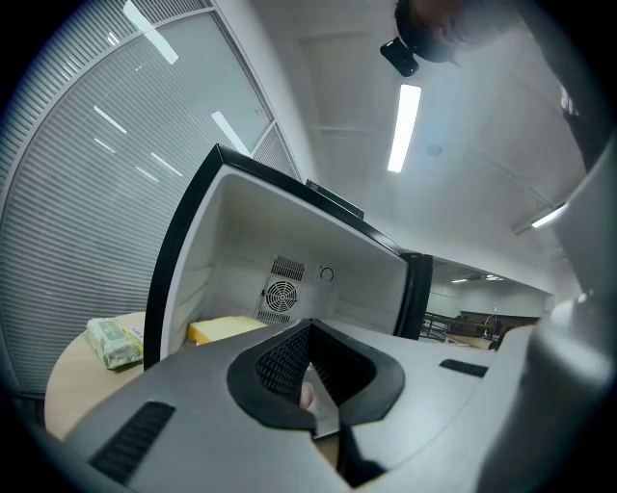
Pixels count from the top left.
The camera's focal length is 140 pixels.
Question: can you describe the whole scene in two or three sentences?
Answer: a gripper with dark textured pads is in front of an open container with a black rim and a light interior, which has a round vent in its back wall. a wooden table with a package on it is to the left, beside a large panel with horizontal slats. long ceiling lights are on overhead, and part of a person can be seen at the top right.

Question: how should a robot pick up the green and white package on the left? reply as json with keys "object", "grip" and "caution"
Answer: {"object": "green and white package", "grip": "close the jaws gently across its sides", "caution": "it looks like soft packaging, so don't squeeze too hard"}

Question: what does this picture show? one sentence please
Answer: a wide-angle view from a gripper facing an open, box-like appliance with a pale interior and a vent at the back, in a bright indoor room.

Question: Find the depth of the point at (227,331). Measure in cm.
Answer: 18.5 cm.

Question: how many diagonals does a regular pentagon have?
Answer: a pentagon has five diagonals.

